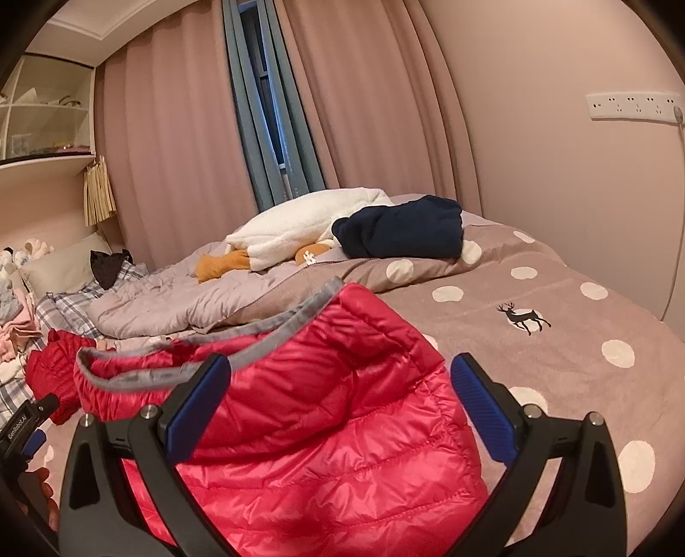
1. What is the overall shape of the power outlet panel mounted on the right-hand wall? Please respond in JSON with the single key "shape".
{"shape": "rectangular"}
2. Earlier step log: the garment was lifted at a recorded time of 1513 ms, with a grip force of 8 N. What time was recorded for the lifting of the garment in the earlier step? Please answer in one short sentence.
The recorded time for lifting the garment was 1513 ms.
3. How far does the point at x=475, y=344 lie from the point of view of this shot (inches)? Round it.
14 inches
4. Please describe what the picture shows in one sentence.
A red quilted garment with grey trim lies on a bed in a curtained bedroom, seen between the black and blue jaws of a gripper.
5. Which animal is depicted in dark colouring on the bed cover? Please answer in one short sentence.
The bed cover bears a dark figure of a deer with antlers.
